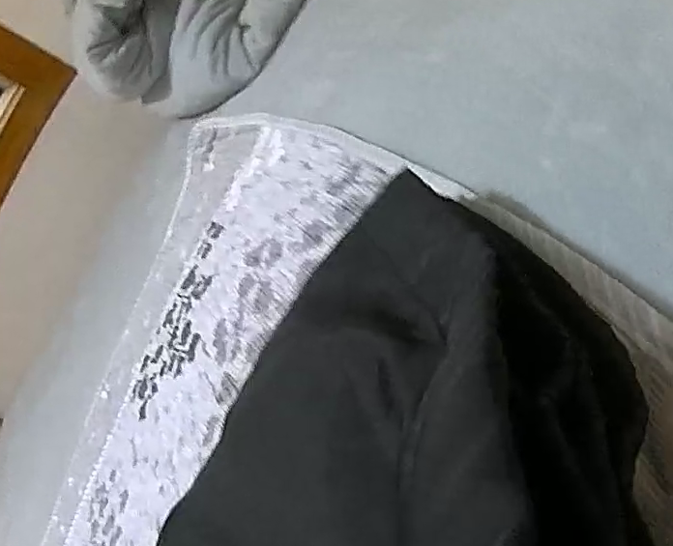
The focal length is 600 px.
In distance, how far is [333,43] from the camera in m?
0.54

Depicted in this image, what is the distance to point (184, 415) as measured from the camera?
0.38 meters

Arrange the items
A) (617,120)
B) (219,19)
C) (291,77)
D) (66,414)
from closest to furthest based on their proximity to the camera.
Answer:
(617,120), (291,77), (219,19), (66,414)

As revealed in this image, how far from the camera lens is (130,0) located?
790 mm

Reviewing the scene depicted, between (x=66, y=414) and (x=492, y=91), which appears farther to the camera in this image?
(x=66, y=414)

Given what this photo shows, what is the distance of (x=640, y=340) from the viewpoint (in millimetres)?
142

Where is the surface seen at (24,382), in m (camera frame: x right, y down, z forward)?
(-0.924, 0.253, 1.557)

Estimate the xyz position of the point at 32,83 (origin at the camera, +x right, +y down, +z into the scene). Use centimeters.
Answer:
(-107.5, -70.3, 181.7)

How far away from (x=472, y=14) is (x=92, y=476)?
56.2cm

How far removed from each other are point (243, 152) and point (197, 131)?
0.12 meters

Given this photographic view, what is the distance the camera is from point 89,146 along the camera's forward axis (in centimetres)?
191.0

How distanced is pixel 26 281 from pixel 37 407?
0.95 metres

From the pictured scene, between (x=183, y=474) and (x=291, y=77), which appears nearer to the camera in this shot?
(x=183, y=474)

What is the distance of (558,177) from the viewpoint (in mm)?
198

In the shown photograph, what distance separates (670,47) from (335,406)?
0.597ft

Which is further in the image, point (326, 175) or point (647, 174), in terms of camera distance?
point (326, 175)

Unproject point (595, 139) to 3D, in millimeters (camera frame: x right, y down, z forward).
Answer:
(88, -51, 195)

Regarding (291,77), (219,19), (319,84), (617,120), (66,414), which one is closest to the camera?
(617,120)

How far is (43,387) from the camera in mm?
1224

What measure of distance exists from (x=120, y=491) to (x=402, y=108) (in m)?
0.37

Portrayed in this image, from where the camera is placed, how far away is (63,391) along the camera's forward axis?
1.00 metres

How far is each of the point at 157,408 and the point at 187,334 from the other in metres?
0.06

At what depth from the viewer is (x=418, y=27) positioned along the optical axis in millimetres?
385
